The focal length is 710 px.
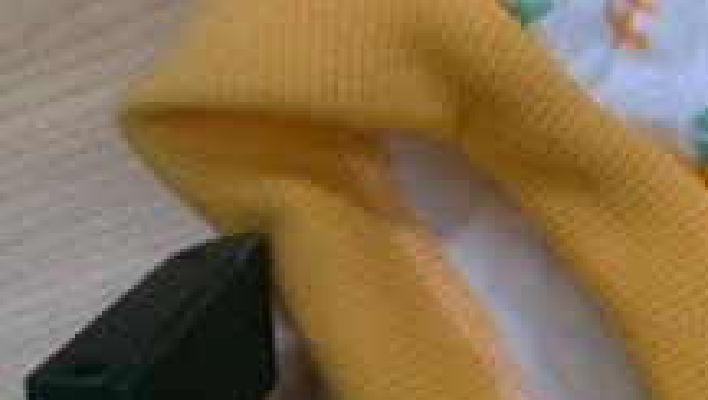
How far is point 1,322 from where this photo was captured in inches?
4.56

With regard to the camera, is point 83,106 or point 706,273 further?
point 83,106

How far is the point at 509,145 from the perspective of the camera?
0.264 ft

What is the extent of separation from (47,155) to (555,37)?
0.085 meters

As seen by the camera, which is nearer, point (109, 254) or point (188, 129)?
point (188, 129)

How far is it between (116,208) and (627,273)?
8.3 centimetres

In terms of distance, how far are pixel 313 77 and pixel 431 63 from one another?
16 mm

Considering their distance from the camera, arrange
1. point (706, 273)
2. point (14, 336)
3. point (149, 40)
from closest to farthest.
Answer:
point (706, 273)
point (14, 336)
point (149, 40)

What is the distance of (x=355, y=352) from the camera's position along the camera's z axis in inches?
3.25

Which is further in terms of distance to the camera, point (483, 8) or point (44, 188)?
point (44, 188)

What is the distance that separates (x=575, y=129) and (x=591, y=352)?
2.8 cm

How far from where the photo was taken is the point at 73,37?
13.7 centimetres

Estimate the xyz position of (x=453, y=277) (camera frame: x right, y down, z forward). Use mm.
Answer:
(13, 10, 90)

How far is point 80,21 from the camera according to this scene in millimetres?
139

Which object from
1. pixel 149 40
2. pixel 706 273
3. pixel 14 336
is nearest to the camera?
pixel 706 273

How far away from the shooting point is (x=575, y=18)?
0.094m

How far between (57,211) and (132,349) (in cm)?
6.4

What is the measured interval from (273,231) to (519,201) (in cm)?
3.0

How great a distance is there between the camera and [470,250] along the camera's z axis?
0.296 ft

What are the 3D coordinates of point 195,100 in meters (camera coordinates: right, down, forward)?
(-0.016, -0.011, 0.081)

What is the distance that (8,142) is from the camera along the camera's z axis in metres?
0.129

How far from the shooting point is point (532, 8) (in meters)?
0.092

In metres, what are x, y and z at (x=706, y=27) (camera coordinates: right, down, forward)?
(0.052, -0.026, 0.099)
